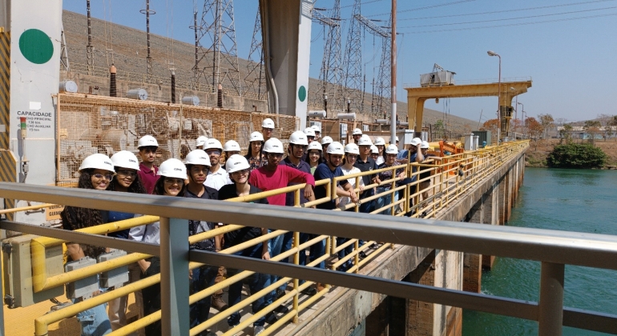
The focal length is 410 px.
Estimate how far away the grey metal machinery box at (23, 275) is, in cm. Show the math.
Edges: (27, 234), (27, 306)
Real size: about 28.1 cm
Size in the image = 306 - 234 = 72 px
Distance = focal length * real size / size in the image = 410 * 28.1 / 72 = 160.0 cm
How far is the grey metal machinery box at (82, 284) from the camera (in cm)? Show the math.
Edges: (83, 257), (83, 299)
Real size: about 16.9 cm
Size in the image = 299 - 257 = 42 px
Distance = focal length * real size / size in the image = 410 * 16.9 / 42 = 165.0 cm
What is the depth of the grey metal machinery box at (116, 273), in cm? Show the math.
Edges: (113, 248), (113, 287)
Real size: about 16.4 cm
Size in the image = 287 - 248 = 39 px
Distance = focal length * real size / size in the image = 410 * 16.4 / 39 = 172.4 cm
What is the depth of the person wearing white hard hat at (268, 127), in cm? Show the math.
Edges: (266, 118), (266, 140)
Real size: about 36.0 cm
Size in the image = 140 - 118 = 22 px
Distance = focal length * real size / size in the image = 410 * 36.0 / 22 = 670.9 cm
